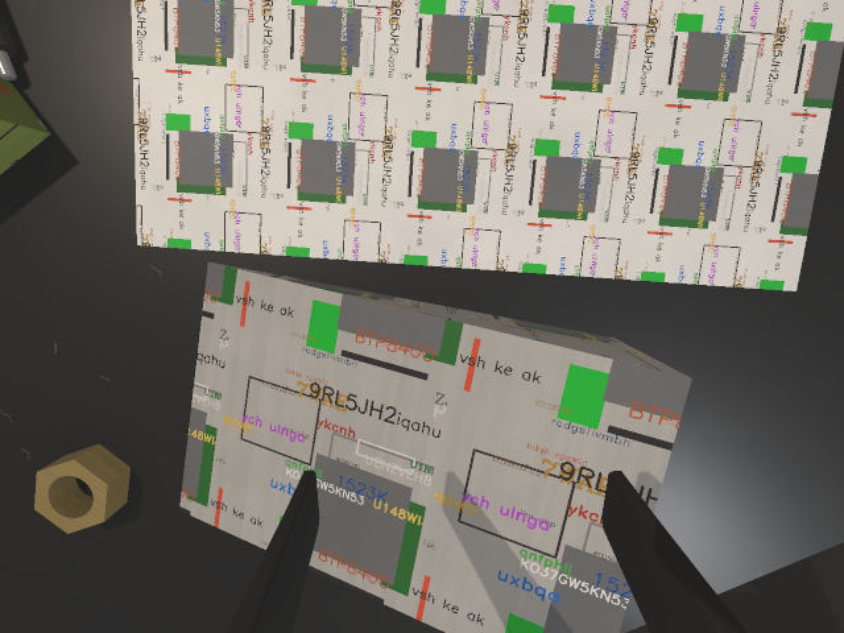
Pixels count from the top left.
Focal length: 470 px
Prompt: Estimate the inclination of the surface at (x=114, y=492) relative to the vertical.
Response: 0 degrees

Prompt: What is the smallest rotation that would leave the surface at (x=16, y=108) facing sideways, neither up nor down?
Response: 0 degrees

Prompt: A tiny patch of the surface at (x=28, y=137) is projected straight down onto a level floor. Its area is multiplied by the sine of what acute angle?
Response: 0 degrees

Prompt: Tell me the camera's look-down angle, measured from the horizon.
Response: 81 degrees

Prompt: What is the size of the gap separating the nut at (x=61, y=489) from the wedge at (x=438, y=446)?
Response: 2.6 cm

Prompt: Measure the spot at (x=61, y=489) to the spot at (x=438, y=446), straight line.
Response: 18.2 cm

